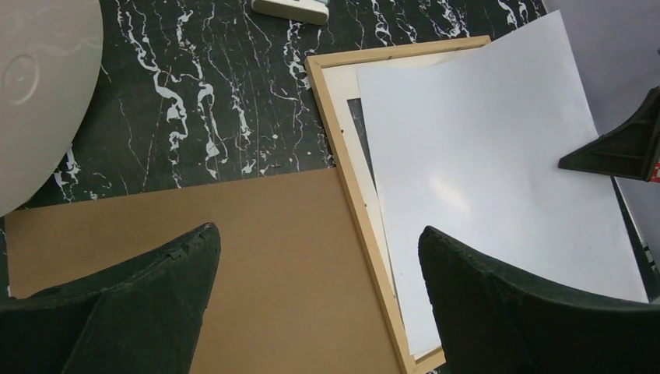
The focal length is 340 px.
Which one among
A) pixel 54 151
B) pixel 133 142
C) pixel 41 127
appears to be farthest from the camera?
pixel 133 142

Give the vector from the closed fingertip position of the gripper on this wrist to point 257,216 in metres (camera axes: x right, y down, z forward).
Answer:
(-0.078, 0.014, 0.258)

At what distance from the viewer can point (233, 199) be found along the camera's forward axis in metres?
0.402

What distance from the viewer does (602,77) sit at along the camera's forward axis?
64.4 cm

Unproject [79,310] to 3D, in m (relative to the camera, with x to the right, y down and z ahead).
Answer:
(-0.047, 0.023, 0.064)

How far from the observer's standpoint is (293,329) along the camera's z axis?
0.396 m

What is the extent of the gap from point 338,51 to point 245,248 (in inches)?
12.03

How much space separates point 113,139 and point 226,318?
23.8 cm

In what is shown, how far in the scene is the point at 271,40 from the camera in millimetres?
457

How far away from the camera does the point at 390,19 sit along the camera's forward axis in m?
0.528

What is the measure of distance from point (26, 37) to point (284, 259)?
0.998ft

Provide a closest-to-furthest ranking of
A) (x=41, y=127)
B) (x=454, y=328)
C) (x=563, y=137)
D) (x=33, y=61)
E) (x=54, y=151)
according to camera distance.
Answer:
(x=454, y=328) → (x=33, y=61) → (x=41, y=127) → (x=54, y=151) → (x=563, y=137)

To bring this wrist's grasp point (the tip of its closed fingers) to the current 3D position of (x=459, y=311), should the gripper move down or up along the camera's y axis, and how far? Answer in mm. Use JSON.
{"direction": "down", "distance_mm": 20}

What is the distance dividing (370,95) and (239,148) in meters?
0.202

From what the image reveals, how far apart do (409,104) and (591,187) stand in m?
0.266

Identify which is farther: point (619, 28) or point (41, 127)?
point (619, 28)

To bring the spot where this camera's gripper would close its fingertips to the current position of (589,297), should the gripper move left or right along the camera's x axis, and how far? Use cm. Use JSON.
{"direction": "right", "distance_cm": 6.2}

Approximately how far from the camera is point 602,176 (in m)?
0.431

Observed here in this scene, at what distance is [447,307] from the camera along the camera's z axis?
0.115 meters

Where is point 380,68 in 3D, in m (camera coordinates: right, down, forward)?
(0.085, -0.181, 0.498)

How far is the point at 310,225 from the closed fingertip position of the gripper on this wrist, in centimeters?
27.8

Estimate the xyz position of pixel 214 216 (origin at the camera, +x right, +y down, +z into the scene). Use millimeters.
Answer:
(-127, 30, 391)

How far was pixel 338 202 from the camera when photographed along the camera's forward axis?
44.3 cm

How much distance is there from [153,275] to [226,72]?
0.387 meters

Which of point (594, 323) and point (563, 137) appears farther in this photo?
point (563, 137)

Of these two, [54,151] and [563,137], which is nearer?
[54,151]

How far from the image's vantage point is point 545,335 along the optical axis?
2.57 inches
